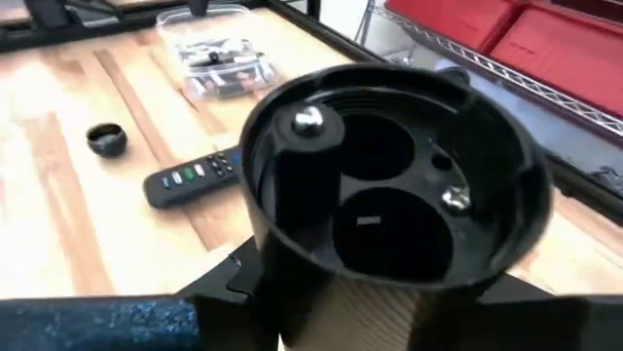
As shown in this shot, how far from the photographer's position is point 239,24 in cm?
58.1

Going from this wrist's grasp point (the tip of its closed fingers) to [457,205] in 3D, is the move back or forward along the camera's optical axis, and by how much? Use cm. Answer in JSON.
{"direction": "back", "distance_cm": 4.0}

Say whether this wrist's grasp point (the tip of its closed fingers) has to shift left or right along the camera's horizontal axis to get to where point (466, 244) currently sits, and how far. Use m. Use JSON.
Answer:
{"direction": "right", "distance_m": 0.022}

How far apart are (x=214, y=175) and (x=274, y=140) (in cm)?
23.8

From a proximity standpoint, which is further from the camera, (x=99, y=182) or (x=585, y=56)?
(x=585, y=56)

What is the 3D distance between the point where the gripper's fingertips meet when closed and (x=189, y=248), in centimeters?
18.7

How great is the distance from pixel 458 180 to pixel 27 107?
486 mm

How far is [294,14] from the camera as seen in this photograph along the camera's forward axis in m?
0.60

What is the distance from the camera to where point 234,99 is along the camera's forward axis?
41.1 cm

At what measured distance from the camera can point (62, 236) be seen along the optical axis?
25.7cm

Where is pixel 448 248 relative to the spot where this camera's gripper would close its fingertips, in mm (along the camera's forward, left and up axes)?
(-43, -19, 3)

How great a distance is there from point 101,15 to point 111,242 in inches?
17.57

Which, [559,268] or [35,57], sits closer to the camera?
[559,268]

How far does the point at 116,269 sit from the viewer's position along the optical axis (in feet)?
0.79

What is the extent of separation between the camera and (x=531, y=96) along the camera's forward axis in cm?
109.3

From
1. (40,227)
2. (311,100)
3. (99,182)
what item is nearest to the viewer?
(311,100)

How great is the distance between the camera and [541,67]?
1.03 m

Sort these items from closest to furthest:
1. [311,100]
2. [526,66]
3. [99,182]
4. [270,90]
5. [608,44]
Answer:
[311,100]
[99,182]
[270,90]
[608,44]
[526,66]

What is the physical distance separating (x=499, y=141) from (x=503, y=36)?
134.5 cm

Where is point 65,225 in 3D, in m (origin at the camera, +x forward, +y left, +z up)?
(0.264, 0.207, -0.043)

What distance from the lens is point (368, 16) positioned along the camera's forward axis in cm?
148.4

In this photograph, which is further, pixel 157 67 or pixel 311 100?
pixel 157 67

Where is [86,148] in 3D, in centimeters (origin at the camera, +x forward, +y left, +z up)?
(33.1, 23.7, 2.8)

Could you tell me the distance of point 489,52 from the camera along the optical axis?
1.15 meters

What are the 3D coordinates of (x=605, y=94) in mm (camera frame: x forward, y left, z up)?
(925, -880, 241)

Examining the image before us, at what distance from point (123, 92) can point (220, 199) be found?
0.780 feet

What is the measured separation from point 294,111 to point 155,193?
24.2 cm
